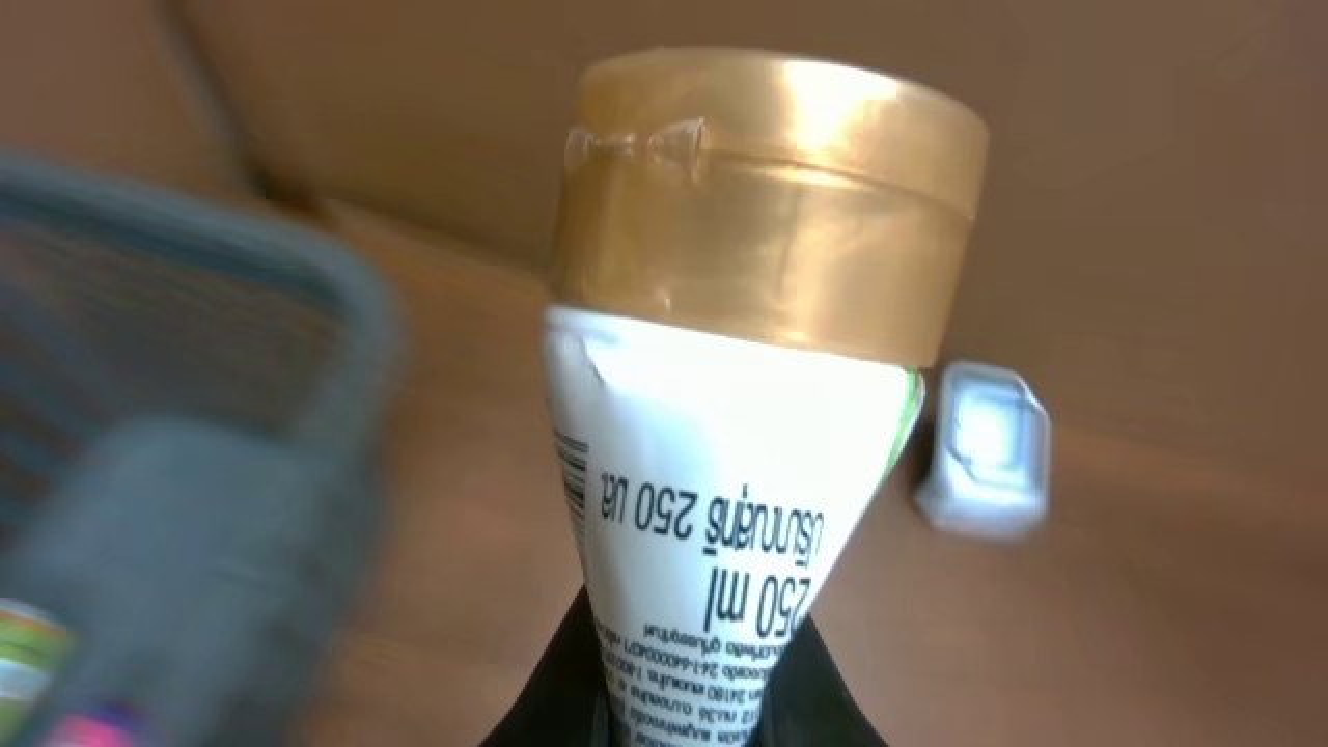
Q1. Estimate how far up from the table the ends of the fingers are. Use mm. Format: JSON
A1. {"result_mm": 475}

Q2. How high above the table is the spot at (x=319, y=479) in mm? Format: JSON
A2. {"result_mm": 270}

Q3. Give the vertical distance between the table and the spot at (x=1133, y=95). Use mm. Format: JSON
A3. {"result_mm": 340}

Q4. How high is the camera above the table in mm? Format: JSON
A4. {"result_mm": 573}

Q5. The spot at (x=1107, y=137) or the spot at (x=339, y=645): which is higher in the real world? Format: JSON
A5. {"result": "spot at (x=1107, y=137)"}

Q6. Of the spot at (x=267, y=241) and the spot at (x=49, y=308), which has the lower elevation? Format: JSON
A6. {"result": "spot at (x=49, y=308)"}

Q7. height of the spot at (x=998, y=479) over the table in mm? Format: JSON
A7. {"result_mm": 63}

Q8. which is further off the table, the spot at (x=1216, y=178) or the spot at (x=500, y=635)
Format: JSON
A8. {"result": "spot at (x=1216, y=178)"}

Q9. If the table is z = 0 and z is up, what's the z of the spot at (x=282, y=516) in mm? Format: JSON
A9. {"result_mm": 276}

